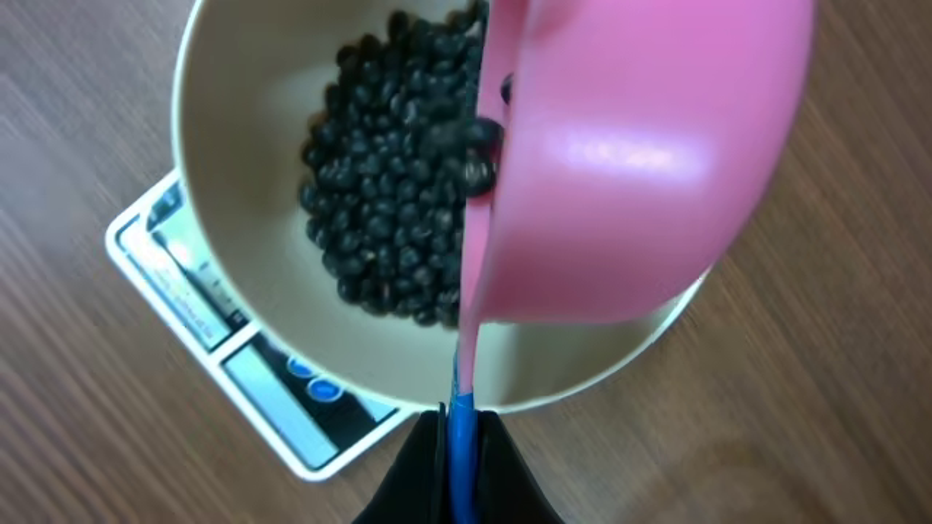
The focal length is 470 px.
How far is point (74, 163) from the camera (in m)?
0.222
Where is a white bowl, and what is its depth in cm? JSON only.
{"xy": [257, 67], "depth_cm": 15.6}
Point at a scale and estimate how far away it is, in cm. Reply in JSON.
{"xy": [318, 422], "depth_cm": 21.6}
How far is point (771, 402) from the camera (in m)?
0.259
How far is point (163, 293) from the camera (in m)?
0.210
